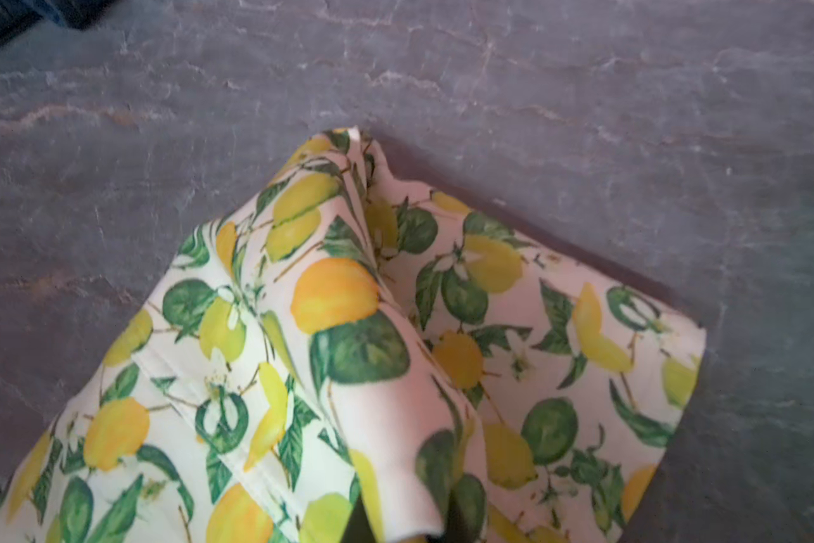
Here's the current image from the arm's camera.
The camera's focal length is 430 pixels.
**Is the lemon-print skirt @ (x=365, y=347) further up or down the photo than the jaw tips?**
Up.

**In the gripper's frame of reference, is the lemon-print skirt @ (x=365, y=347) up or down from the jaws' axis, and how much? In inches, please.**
Up 1.2 in.

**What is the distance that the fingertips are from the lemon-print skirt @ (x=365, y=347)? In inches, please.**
1.3 in.

